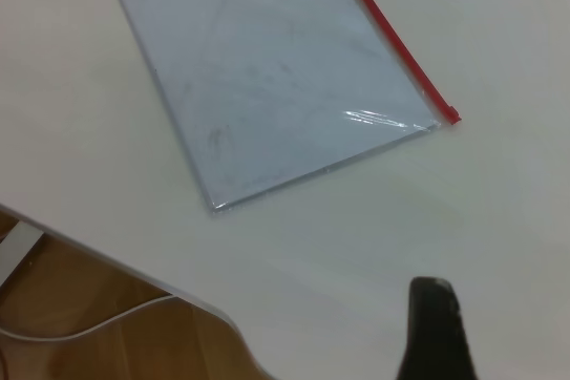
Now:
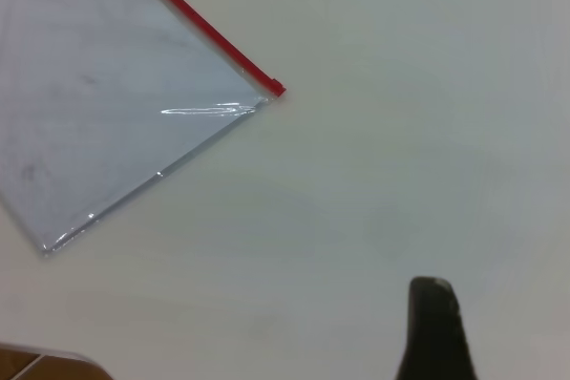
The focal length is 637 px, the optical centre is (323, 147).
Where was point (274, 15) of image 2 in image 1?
[465, 46]
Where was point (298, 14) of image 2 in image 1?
[489, 50]
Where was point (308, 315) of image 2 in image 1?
hidden
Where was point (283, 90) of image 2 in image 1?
[458, 119]
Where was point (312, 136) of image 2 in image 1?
[477, 171]
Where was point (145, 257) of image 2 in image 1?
[298, 241]
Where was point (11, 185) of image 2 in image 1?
[197, 143]
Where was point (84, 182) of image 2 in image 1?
[259, 157]
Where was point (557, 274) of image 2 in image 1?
out of view
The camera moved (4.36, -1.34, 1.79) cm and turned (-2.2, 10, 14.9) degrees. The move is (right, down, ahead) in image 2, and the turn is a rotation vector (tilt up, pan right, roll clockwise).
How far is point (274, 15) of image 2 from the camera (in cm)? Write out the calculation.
Same point in image 1: (465, 46)
Lens distortion: small
Without the rotation = (465, 46) rotated by (2.2, -10, -14.9) degrees = (320, 5)
Disparity in x = 320 - 274 = 46 px
Pixels from centre = 320 - 323 = -3 px
Depth = (focal length * move right - pixels from centre * move ahead) / disparity = (637 * 4.36 - (-3) * 1.79) / 46 = (2777.32 - (-5.37)) / 46 = 2782.69 / 46 = 60.5 cm
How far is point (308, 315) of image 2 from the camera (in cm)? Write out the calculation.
Same point in image 1: hidden, so can't triangulate
Estimated depth ≈ 46.1 cm
